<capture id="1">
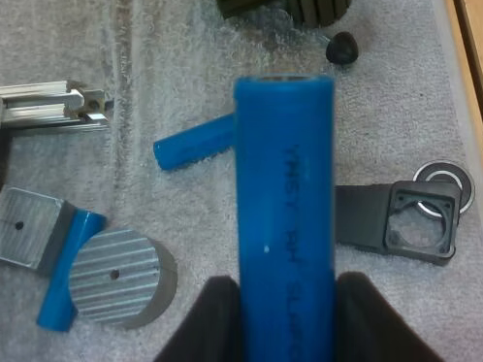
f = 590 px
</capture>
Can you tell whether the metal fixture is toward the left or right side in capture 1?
left

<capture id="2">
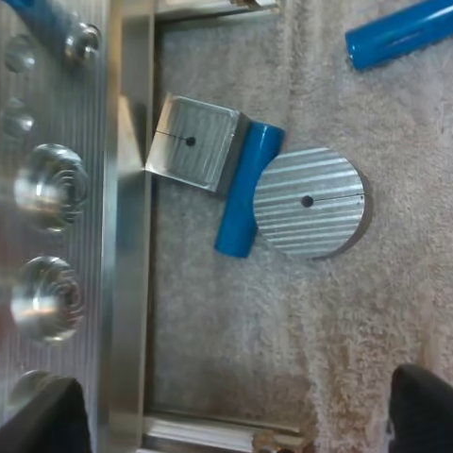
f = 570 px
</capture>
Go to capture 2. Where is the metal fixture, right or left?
right

